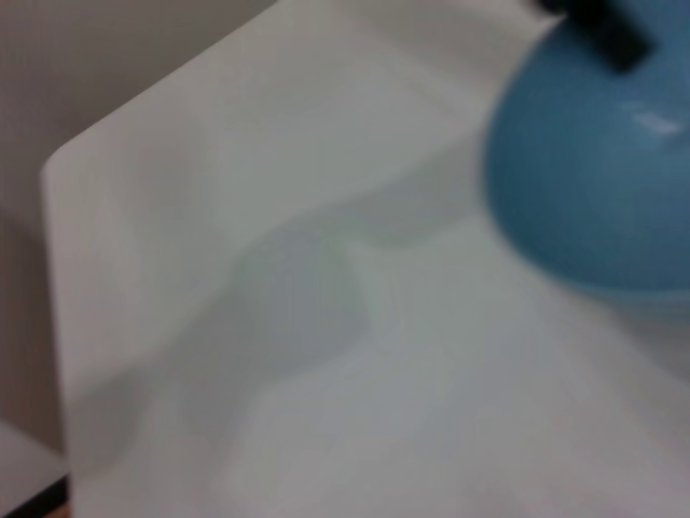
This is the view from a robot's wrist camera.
In terms of distance from the camera, does the point at (x=230, y=214) exceed the point at (x=99, y=498)?
[1] No [2] Yes
2
How much farther into the scene does the point at (x=7, y=489) lie than the point at (x=449, y=350)?
[1] 92.9 centimeters [2] 174.1 centimeters [3] 326.0 centimeters
1
need distance the point at (x=14, y=460) to the point at (x=7, y=489)
[1] 1.2 centimeters [2] 4.9 centimeters [3] 10.0 centimeters [4] 2.4 centimeters
3
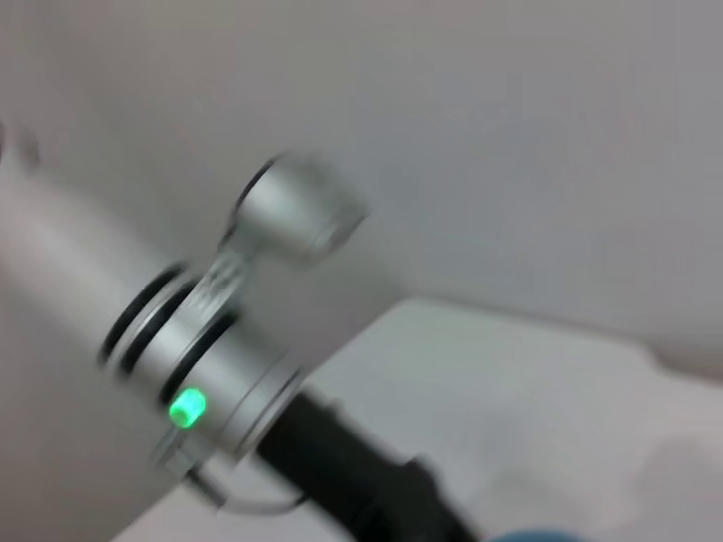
In terms of distance from the camera, does the point at (x=521, y=117) exceed the point at (x=625, y=67)?
[1] No [2] Yes
2
How much farther into the scene does the point at (x=486, y=227) lie than the point at (x=472, y=79)?
[1] 5.7 centimeters [2] 2.6 centimeters [3] 27.7 centimeters [4] 12.6 centimeters
4
need distance the point at (x=625, y=67) to the point at (x=472, y=79)
[1] 14.7 centimeters [2] 7.2 centimeters [3] 3.5 centimeters [4] 1.7 centimeters
1
